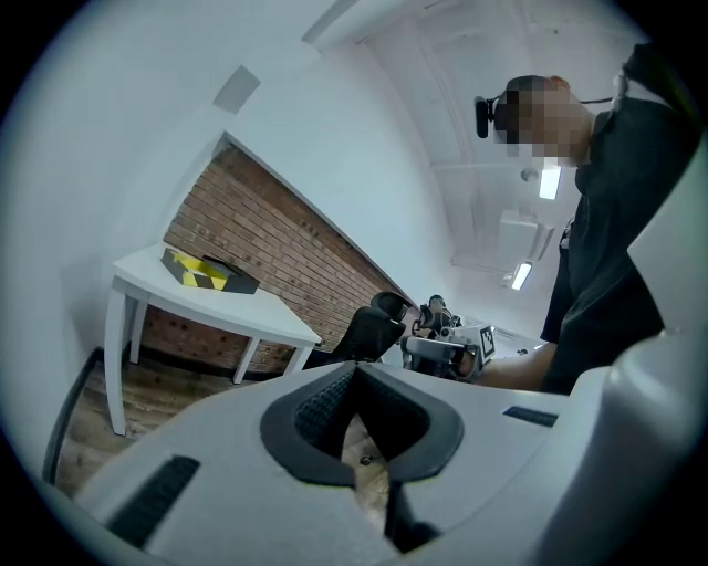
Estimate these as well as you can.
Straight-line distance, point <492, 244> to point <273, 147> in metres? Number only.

4.00

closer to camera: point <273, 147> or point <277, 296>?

point <273, 147>

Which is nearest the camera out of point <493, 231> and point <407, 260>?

point <407, 260>

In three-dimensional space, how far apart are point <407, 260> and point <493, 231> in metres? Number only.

2.14

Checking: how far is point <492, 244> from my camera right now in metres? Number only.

2.93

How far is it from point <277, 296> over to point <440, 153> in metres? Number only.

2.74

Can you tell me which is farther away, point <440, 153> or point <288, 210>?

point <440, 153>

